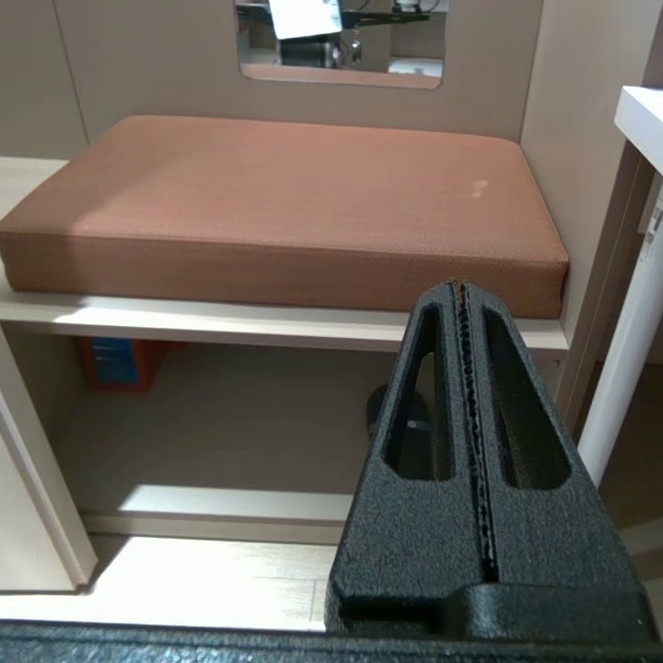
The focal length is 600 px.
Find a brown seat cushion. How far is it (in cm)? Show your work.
Pixel: (223, 210)
Opposite edges: (24, 199), (553, 227)
Apparent size = sqrt((553 - 24)^2 + (227 - 199)^2) = 530 px
Actual size ≈ 67.3 cm
Distance = focal length * actual size / apparent size = 600 * 67.3 / 530 = 76.2 cm
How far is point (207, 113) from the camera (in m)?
1.053
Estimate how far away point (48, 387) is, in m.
0.974
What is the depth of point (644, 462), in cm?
114.3
